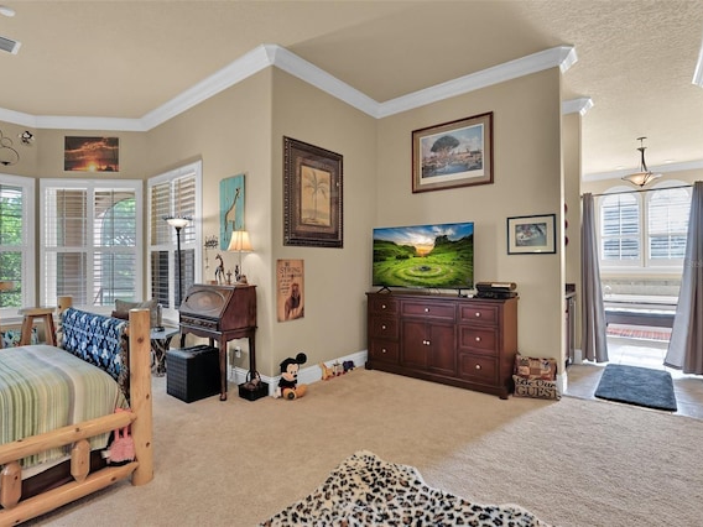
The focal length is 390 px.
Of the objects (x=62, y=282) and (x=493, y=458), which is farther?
(x=62, y=282)

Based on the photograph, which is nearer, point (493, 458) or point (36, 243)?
point (493, 458)

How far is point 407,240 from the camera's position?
4.35m

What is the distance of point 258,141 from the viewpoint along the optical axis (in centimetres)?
368

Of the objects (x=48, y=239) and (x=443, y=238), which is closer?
(x=443, y=238)

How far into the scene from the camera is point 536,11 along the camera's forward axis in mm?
3034

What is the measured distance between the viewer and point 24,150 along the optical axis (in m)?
4.77

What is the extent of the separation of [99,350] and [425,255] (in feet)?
10.0

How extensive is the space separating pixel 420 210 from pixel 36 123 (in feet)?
16.3

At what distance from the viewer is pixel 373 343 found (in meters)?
4.44

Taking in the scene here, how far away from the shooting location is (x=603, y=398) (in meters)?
3.58

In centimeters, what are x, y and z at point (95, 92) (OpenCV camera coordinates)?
(-284, -190, 422)

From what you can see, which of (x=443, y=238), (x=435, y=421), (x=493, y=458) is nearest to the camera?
(x=493, y=458)

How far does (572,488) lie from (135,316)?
2.53m

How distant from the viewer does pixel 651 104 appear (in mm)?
4840

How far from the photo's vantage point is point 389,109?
15.6 feet

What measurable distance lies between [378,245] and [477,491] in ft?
9.48

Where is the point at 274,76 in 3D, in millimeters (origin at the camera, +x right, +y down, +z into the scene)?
(-715, -1722, 3567)

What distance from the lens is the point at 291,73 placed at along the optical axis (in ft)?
12.3

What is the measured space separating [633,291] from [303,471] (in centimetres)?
835

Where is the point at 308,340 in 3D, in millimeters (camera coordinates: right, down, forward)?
(-437, 783, 3943)

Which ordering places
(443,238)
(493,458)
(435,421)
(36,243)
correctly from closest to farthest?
(493,458) < (435,421) < (443,238) < (36,243)

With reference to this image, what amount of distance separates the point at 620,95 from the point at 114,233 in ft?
21.0
